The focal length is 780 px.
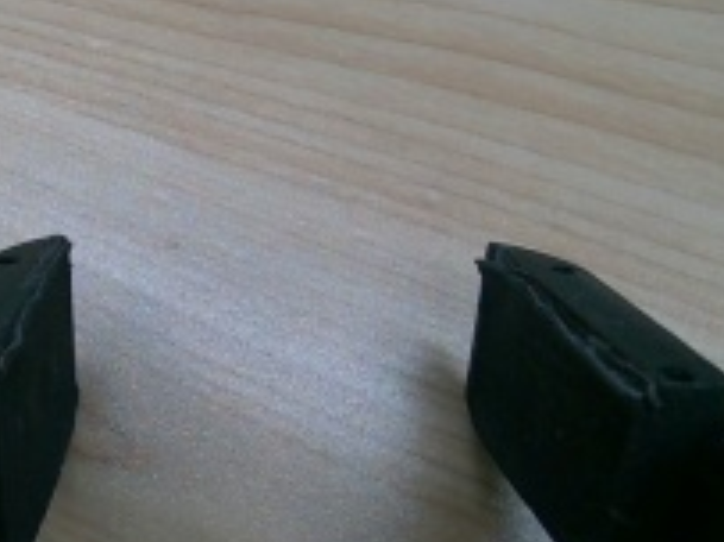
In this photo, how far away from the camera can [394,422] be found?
0.110m

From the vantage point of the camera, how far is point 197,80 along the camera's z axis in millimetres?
134

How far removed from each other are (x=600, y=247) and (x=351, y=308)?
0.136ft

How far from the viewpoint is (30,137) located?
122 millimetres

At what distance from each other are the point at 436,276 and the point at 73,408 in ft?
0.189

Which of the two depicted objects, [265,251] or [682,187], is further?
[682,187]

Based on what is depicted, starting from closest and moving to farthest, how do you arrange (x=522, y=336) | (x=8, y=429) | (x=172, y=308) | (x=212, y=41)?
(x=8, y=429) → (x=522, y=336) → (x=172, y=308) → (x=212, y=41)

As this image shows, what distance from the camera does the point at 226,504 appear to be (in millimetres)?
99

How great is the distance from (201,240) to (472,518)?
5.5cm

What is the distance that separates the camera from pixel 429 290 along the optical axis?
0.397 ft

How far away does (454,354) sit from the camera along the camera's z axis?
0.117 meters

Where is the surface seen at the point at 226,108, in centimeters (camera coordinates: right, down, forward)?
(-2.3, -2.8, 13.1)

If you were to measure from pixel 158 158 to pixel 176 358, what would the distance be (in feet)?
0.117

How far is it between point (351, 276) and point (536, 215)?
33mm

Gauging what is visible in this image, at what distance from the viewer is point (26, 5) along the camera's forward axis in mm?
136

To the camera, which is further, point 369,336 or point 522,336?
point 369,336

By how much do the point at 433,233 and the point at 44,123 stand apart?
0.067 meters

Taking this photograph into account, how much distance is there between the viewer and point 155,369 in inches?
4.19

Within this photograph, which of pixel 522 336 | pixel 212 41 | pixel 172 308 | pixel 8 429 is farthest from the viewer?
pixel 212 41

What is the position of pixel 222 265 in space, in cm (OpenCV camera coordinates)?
(-2.1, -0.1, 11.6)

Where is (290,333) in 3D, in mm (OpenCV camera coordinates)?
(-11, 9, 113)

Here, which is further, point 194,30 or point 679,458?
point 194,30

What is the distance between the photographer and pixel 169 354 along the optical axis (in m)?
0.108
